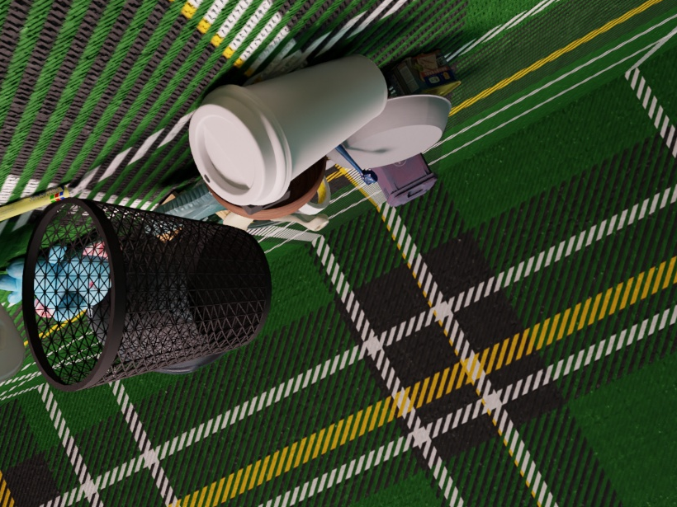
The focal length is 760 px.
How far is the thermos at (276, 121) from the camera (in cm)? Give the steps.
Opposite edges: (189, 145), (388, 98)
Actual span across the view ≈ 22.6 cm
Span in the image = sqrt((388 - 189)^2 + (145 - 98)^2) = 204 px
Depth = focal length * actual span / span in the image = 760 * 22.6 / 204 = 84.2 cm
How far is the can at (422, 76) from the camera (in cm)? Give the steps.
Opposite edges: (384, 73), (455, 73)
Actual span across the view ≈ 10.2 cm
Span in the image = 455 - 384 = 71 px
Depth = focal length * actual span / span in the image = 760 * 10.2 / 71 = 109.2 cm
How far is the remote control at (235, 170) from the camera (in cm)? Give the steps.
Opposite edges: (195, 163), (292, 163)
Actual span across the view ≈ 11.3 cm
Span in the image = 292 - 195 = 97 px
Depth = focal length * actual span / span in the image = 760 * 11.3 / 97 = 88.5 cm
